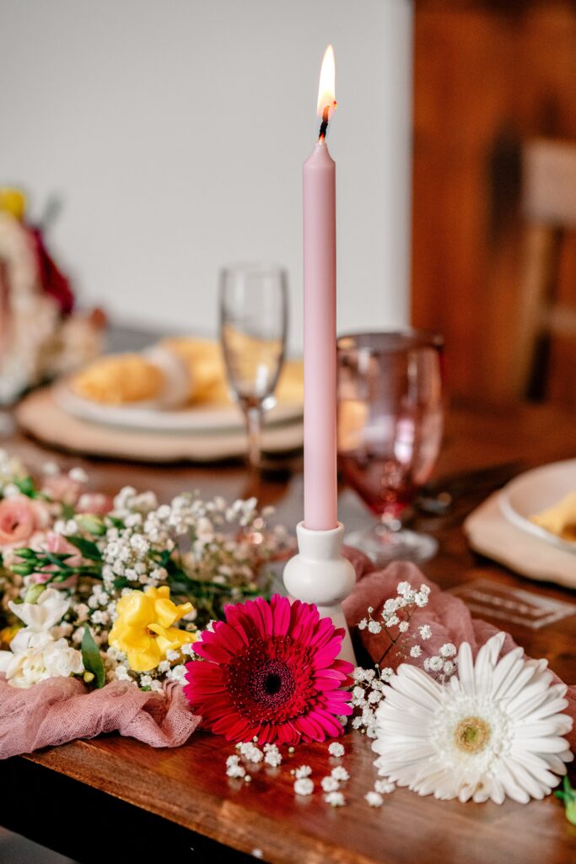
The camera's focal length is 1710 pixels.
The real-world length of the lit candle near 320,315 comes to approximately 1.0ft.
A ruler laid along the woven charger plate near 142,441 would read about 0.9ft.
Taking its longest dimension, the white plate near 165,416 measures about 0.8ft.
Of the pair the lit candle near 320,315 and the woven charger plate near 142,441, the one farther out is the woven charger plate.
